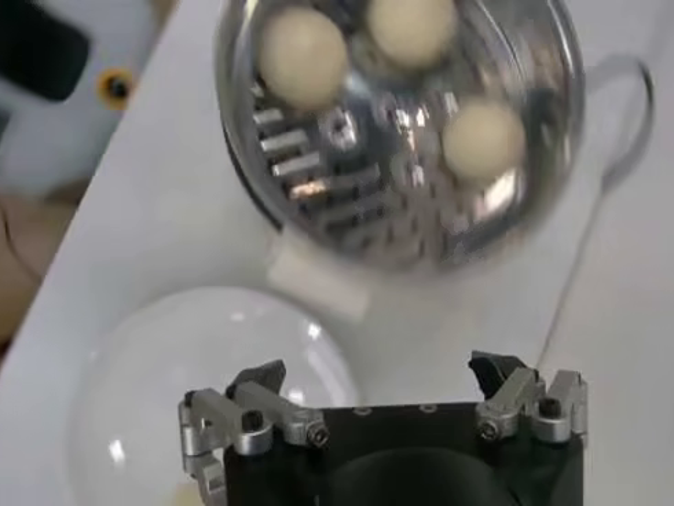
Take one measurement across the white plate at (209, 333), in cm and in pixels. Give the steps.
Actual size: about 29.2 cm
Edges: (69, 453), (315, 321)
Size in pixels = sqrt((315 - 69)^2 + (453 - 321)^2) = 279 px
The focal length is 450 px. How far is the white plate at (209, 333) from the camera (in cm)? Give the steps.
Depth = focal length * actual size / size in pixels = 450 * 29.2 / 279 = 47.1 cm
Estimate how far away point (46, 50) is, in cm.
87.2
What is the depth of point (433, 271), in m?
0.354
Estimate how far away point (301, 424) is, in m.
0.146
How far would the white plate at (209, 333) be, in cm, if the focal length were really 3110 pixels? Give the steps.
Depth = focal length * actual size / size in pixels = 3110 * 29.2 / 279 = 325.5 cm
